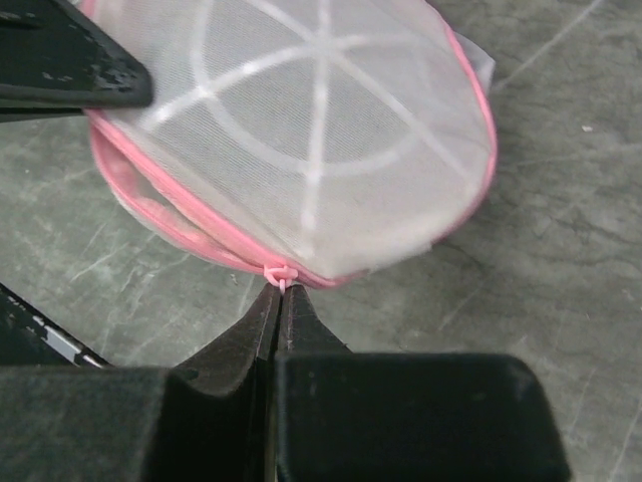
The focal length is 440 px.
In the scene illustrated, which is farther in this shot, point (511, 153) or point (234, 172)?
point (511, 153)

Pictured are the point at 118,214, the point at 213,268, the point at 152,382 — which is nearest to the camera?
the point at 152,382

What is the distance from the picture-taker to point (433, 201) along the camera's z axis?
0.507ft

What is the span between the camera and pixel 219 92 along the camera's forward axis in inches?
5.73

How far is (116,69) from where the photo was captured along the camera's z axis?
135 millimetres

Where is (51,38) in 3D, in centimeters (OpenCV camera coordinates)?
(-8.1, -6.1, 12.6)

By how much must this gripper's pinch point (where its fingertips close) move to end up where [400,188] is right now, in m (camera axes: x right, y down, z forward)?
(0.040, -0.036, 0.003)

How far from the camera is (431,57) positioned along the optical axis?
16.7 cm

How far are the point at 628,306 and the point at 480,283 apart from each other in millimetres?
68

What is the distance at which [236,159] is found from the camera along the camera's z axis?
0.467 feet

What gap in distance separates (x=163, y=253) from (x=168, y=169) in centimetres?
15.8

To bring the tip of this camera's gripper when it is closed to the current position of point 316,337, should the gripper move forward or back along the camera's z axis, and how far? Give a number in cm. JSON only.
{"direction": "back", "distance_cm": 5.5}

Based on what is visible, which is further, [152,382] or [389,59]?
[389,59]

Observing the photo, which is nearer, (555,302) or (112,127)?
(112,127)

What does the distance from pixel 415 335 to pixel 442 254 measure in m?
0.047

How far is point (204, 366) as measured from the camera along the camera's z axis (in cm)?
7.7

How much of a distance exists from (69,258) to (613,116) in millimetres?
346

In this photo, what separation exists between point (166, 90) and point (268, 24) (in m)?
0.043

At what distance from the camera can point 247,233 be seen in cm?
14.1

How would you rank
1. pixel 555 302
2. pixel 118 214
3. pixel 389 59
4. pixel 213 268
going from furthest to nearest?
pixel 118 214, pixel 213 268, pixel 555 302, pixel 389 59

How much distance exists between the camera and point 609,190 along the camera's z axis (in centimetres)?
22.7

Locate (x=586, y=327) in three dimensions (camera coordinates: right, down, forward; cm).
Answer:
(13.1, 4.3, 22.0)

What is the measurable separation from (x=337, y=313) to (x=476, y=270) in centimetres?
7.9

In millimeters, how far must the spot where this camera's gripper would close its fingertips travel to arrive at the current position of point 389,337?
110

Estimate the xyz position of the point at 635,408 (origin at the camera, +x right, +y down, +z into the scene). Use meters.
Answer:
(0.148, 0.079, 0.211)

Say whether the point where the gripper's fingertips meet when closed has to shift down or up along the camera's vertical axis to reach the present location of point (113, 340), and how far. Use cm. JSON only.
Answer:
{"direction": "down", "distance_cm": 4.8}

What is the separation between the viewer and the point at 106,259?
11.44 inches
